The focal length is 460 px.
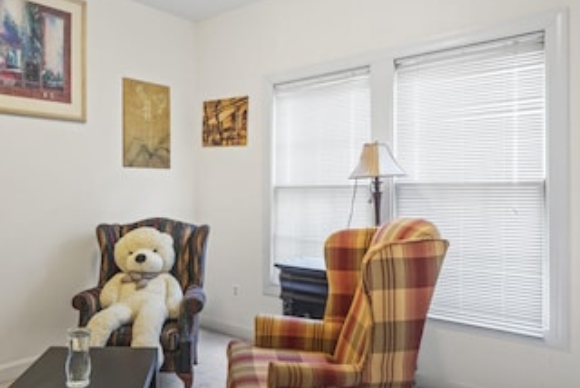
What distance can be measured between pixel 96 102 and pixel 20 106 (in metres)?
0.63

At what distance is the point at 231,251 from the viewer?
406 cm

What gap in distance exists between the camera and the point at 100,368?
1898mm

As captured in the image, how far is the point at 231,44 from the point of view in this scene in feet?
13.4

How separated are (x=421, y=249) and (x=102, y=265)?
229cm

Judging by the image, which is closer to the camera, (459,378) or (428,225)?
(428,225)

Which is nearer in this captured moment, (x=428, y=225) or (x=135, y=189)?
(x=428, y=225)

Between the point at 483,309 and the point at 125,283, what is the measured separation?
2224 mm

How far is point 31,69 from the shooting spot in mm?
2928

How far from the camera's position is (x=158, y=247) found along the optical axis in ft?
10.1

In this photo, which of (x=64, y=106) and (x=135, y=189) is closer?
(x=64, y=106)

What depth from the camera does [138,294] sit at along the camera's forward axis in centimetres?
279

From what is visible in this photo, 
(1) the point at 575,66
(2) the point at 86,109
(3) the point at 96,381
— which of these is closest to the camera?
(3) the point at 96,381

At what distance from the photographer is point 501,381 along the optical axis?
2.90 m

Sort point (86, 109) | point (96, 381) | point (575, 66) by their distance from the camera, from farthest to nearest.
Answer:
point (86, 109)
point (575, 66)
point (96, 381)

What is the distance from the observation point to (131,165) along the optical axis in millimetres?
3658

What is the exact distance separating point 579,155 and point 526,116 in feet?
1.11

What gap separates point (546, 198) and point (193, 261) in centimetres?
214

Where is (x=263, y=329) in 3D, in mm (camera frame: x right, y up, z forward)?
(-148, -642, 2180)

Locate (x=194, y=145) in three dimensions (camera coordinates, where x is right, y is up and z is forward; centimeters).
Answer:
(-94, 45, 428)

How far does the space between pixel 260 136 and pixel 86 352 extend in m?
2.54

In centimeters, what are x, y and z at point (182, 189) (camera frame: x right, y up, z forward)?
(-104, 4, 416)

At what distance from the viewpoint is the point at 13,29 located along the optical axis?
9.26ft
